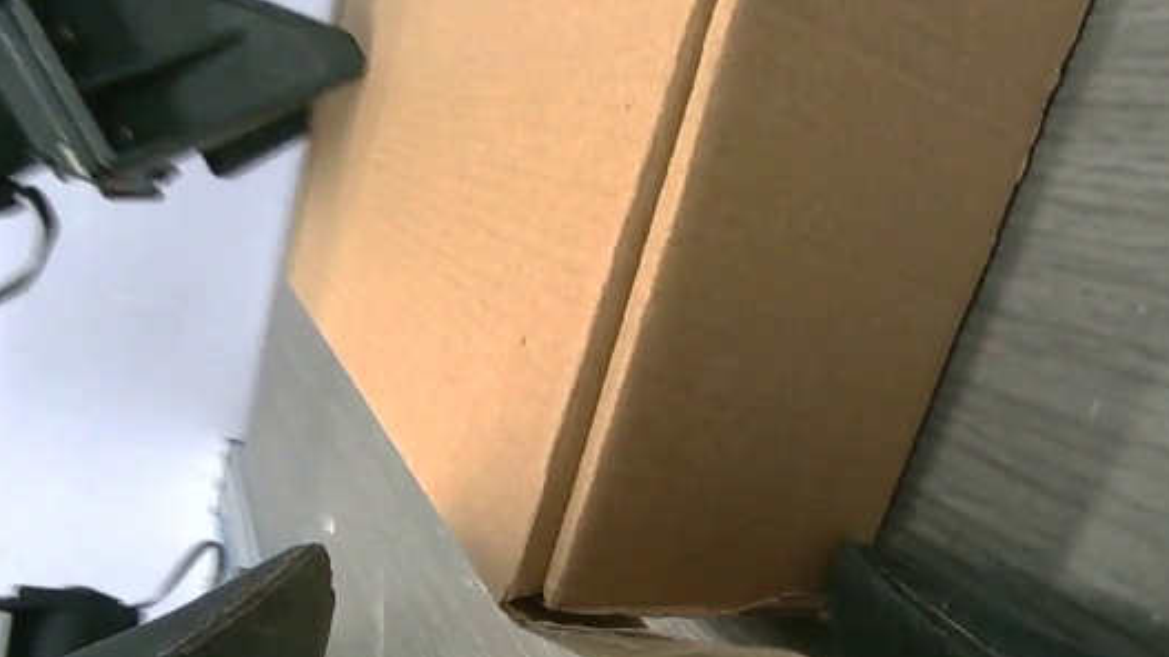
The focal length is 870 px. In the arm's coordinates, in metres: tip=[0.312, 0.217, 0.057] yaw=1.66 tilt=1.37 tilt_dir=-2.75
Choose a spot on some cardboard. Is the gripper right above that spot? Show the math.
Cardboard: at (664, 180)
Going straight down, the gripper lands at: (572, 556)
Error right in the image ≈ 0.047 m
Error up in the image ≈ 0.042 m
Image right, in the arm's axes = (cos(yaw), sin(yaw)) = (cos(1.66), sin(1.66)) = (-0.089, 0.996)
Image up, in the arm's axes = (-sin(yaw), cos(yaw)) = (-0.996, -0.089)
Move = error right × image right + error up × image up = 0.047 × (-0.089, 0.996) + 0.042 × (-0.996, -0.089) = (-0.046, 0.043) m
Target = tip + move = (0.312, 0.217) + (-0.046, 0.043) = (0.266, 0.260) m
Distance to move = √((-0.046)² + 0.043²) = 0.063 m
Lined up (within 0.02 m)? 0.063 ≥ 0.02, so no
